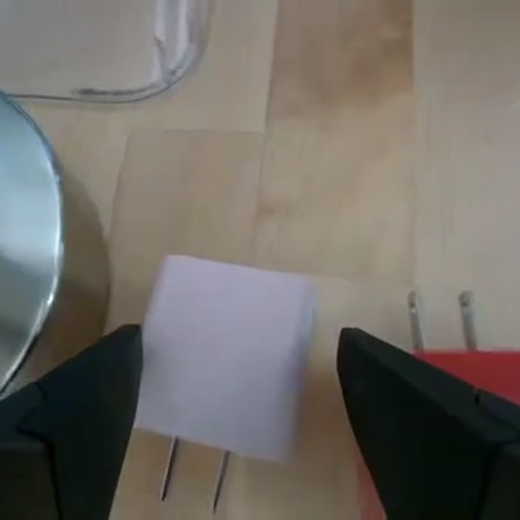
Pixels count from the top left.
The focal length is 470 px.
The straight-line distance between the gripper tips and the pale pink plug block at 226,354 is 3 mm.
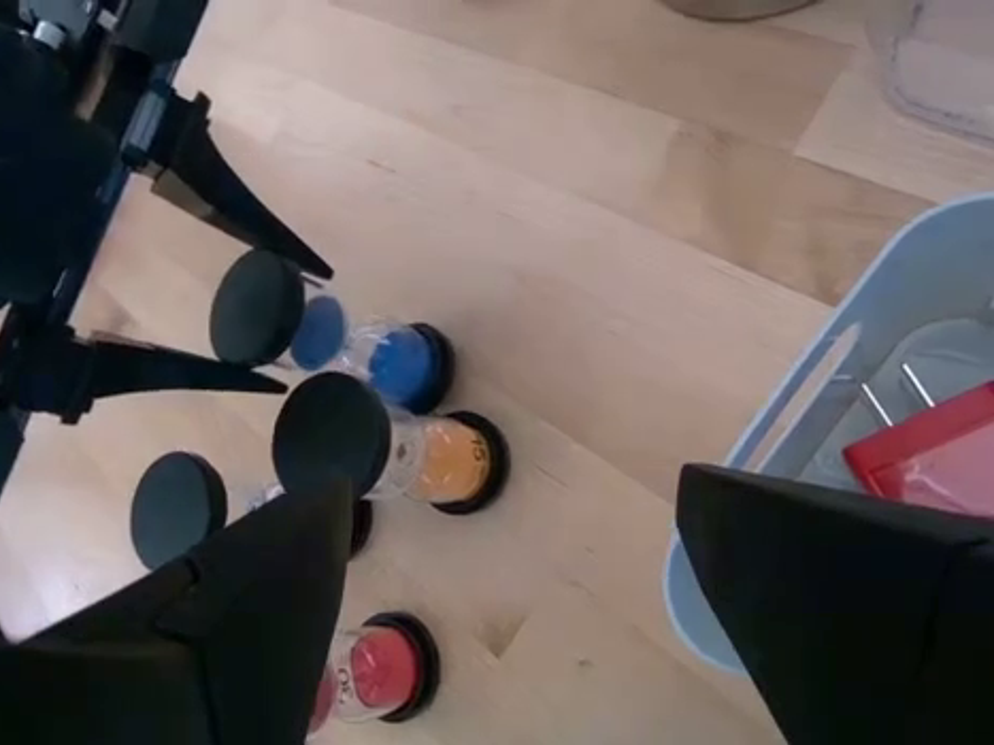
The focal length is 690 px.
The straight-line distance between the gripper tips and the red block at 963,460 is 160 mm.
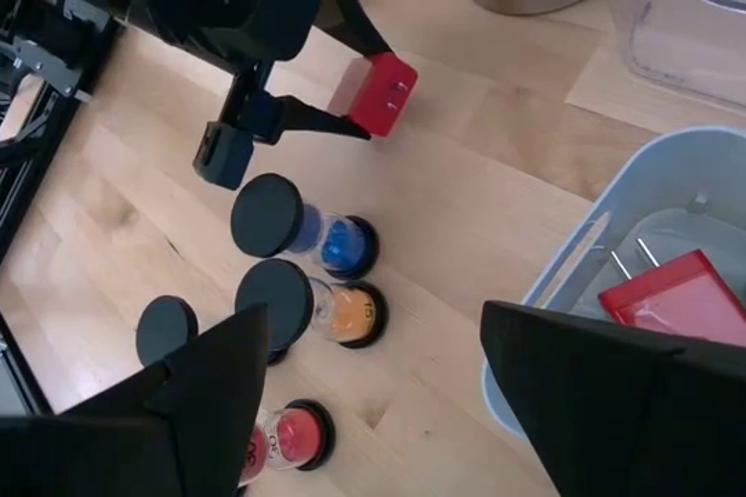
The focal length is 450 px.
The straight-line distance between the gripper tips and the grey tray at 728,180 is 174 mm.
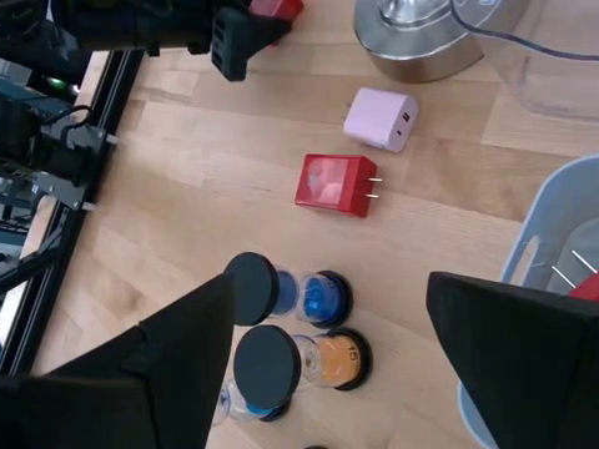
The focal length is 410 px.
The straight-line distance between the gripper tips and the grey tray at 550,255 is 182 mm.
